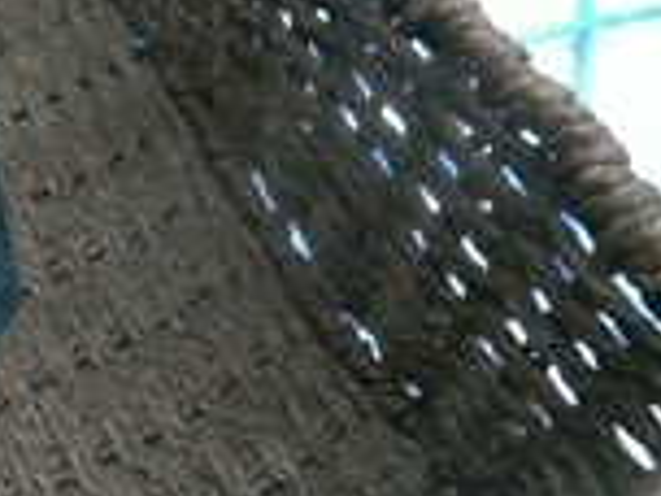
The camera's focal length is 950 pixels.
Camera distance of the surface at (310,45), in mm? About 197 mm.
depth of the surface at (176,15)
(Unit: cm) The depth is 25.5 cm.
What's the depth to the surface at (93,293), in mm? The surface at (93,293) sits about 245 mm away.
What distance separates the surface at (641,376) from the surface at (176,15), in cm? Roughly 16.2 cm in a straight line.
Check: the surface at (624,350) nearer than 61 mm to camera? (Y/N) N
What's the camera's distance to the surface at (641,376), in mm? Roughly 152 mm from the viewpoint.
